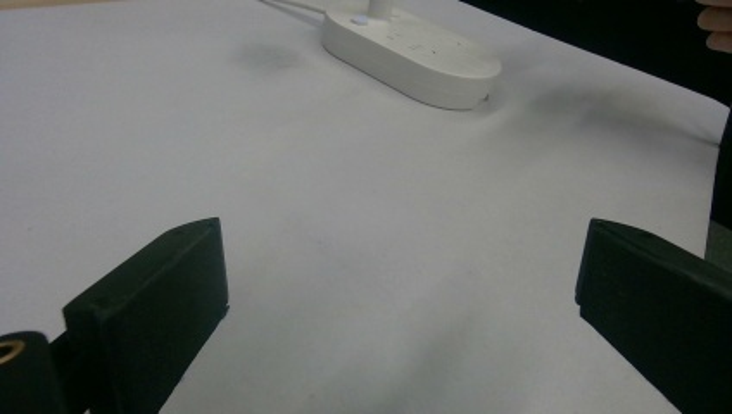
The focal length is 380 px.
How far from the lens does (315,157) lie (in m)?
0.234

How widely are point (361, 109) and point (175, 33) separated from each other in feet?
0.597

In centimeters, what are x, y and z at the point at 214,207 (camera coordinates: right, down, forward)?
(-7.7, 0.0, 19.1)

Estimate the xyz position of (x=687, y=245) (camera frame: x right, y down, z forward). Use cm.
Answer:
(20.7, 2.5, 23.9)

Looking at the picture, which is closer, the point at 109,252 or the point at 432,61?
the point at 109,252

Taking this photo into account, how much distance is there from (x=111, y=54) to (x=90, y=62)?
0.70 inches

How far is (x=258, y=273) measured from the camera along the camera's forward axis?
0.168m

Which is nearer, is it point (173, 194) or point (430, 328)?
point (430, 328)

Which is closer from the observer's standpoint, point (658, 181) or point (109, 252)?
point (109, 252)

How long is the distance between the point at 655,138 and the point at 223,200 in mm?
374

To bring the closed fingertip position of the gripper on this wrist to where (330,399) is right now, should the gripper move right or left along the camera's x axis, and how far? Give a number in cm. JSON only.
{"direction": "left", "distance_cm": 2.3}

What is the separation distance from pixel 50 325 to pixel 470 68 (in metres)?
0.306

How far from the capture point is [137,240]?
0.554 ft

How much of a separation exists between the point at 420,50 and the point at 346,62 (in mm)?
68

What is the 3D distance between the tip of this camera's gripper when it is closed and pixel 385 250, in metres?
0.079

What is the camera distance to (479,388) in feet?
0.488

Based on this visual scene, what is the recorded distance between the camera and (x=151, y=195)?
18.9 cm

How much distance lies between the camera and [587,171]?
281 millimetres

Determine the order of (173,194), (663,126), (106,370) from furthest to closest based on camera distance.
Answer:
(663,126), (173,194), (106,370)

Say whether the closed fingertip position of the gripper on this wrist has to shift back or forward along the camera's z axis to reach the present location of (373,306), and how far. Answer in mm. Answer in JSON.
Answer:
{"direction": "forward", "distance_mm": 54}

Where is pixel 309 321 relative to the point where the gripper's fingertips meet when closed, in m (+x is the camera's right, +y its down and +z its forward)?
(-0.033, 0.040, 0.043)

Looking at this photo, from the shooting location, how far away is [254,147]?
0.757ft

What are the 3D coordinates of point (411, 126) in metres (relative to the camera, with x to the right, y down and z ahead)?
(0.034, -0.060, 0.281)

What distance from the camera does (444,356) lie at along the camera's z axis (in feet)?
0.513

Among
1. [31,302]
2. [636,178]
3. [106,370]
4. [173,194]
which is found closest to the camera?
[106,370]

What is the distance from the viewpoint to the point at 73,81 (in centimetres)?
24.6

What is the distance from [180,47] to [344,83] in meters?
0.137
